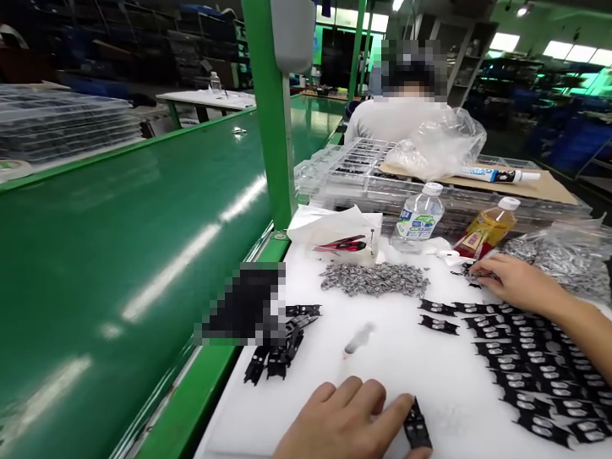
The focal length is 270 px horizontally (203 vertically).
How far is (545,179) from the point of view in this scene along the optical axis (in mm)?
553

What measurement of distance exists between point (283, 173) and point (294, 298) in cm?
28.1

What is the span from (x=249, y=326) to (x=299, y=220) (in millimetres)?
246

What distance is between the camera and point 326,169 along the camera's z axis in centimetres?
60.4

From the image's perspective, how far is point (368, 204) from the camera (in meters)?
0.583

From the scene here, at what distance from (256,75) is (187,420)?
1.751 ft

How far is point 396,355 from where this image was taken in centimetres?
31.4

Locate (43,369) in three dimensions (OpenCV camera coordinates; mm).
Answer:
(-1465, 1071, 1765)

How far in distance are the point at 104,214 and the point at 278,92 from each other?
1.046 metres

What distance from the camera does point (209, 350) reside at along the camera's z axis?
35.2 centimetres

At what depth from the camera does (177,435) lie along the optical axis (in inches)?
10.62

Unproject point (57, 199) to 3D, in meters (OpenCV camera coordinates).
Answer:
(-0.726, -0.109, 0.984)

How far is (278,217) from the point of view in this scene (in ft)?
1.779

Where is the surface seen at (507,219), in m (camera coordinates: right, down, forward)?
(0.365, -0.027, 0.435)

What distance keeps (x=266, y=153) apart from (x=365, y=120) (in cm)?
80.4

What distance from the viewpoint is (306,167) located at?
0.687 meters

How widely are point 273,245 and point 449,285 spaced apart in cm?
34.7

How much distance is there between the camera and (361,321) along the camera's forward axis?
359 millimetres
